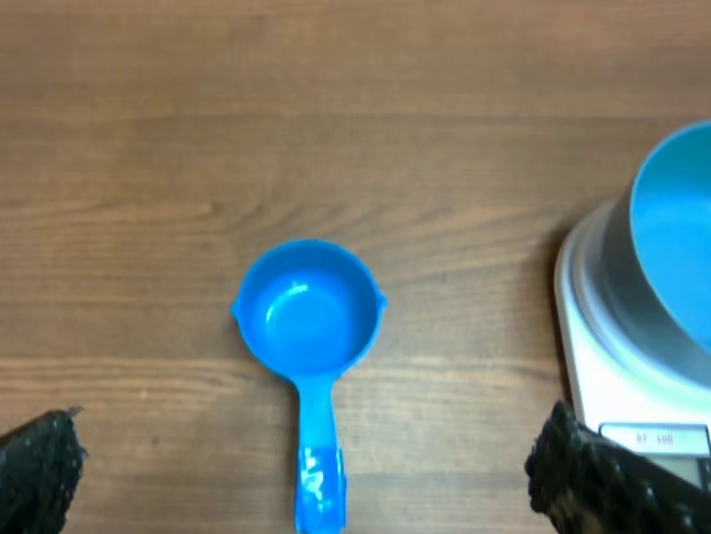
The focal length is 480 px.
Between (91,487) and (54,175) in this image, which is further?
(54,175)

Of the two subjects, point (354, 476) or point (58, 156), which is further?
point (58, 156)

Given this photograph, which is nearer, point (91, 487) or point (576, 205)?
point (91, 487)

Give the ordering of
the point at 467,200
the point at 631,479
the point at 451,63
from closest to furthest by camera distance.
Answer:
the point at 631,479 → the point at 467,200 → the point at 451,63

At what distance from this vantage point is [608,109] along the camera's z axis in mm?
438

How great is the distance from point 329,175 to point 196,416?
20.4 cm

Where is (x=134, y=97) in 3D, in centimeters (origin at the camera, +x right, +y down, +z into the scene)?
(-19.1, -14.6, 39.9)

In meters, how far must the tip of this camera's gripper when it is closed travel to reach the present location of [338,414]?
0.226

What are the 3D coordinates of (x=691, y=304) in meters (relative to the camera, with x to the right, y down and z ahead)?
(0.216, 0.025, 0.328)

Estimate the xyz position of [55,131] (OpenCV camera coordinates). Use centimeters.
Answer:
(-24.9, -11.3, 37.8)

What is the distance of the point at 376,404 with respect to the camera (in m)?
0.317

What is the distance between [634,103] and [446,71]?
167 mm

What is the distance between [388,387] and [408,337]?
3.8 centimetres

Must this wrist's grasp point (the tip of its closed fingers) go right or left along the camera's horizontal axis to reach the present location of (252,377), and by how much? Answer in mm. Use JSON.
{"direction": "left", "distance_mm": 60}

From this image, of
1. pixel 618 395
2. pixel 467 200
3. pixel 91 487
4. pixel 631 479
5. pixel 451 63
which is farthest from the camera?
pixel 451 63

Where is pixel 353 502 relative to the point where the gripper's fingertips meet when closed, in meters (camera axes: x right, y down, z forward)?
(0.007, 0.109, 0.199)

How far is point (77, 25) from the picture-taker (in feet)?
1.400

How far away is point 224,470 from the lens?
292 mm

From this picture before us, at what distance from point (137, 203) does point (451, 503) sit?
304 mm

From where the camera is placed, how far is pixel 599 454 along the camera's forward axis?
81 mm

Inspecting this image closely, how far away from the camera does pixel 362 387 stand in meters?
0.321

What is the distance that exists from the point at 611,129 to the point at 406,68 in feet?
0.599

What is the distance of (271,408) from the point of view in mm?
310

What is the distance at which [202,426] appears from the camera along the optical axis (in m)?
0.301

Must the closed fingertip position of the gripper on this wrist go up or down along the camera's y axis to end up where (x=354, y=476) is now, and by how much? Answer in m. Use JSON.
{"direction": "down", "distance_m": 0.096}

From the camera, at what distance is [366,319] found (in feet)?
1.014

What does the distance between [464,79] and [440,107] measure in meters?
0.041
